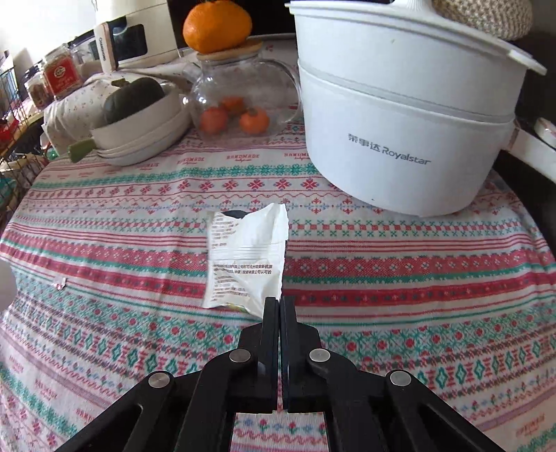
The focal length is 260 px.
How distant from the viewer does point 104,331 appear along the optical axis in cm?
17.8

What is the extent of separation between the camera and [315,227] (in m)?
0.231

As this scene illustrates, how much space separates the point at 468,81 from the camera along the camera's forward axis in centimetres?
10.7

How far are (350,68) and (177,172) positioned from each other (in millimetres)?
239

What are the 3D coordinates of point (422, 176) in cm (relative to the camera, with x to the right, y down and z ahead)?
(11.2, -4.5, 17.7)

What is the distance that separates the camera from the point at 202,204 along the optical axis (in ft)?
0.863

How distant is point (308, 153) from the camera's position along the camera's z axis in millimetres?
296

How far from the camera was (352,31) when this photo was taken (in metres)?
0.122

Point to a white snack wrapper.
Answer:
[245, 261]

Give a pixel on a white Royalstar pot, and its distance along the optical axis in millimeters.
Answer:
[400, 115], 148 millimeters

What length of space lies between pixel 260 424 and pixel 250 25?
1.255 ft

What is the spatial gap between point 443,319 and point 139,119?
1.287 feet

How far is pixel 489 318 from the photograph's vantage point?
154 millimetres

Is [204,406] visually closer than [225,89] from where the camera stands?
Yes

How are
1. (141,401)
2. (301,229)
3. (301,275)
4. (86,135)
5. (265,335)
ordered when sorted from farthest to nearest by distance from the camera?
(86,135), (301,229), (301,275), (265,335), (141,401)

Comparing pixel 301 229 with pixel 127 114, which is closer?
pixel 301 229

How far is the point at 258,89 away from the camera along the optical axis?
0.924ft

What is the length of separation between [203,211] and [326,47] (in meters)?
0.190

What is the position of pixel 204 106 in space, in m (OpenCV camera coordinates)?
(-0.099, -0.168, 0.304)
